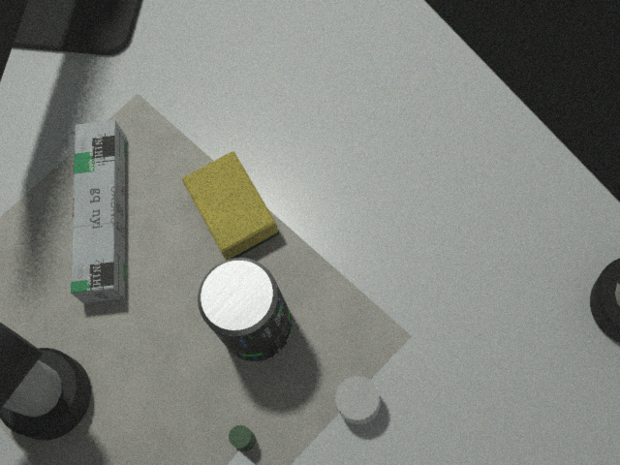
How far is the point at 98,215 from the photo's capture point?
897 millimetres

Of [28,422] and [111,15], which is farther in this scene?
[111,15]

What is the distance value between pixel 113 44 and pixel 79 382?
1.340ft

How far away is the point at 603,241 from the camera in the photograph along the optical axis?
865mm

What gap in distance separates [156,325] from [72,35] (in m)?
0.38

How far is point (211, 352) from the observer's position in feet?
2.85

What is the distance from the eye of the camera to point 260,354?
830 millimetres

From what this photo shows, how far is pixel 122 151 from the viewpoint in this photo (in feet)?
3.13

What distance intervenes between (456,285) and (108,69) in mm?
481

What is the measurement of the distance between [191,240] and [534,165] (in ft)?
1.23

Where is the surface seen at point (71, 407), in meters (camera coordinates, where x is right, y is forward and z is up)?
(-0.232, 0.827, -0.170)

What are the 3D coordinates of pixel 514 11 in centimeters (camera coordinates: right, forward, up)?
(46.3, 192.5, 50.0)

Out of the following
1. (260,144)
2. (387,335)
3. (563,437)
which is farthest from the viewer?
(260,144)

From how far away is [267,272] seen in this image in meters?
0.78

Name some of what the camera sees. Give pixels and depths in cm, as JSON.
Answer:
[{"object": "sponge", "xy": [231, 206], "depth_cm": 88.7}, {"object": "can", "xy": [245, 309], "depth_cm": 76.4}]

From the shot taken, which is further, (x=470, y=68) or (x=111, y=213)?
(x=470, y=68)

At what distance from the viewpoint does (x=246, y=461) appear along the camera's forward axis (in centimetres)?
79.3

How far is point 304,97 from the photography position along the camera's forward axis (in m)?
0.96
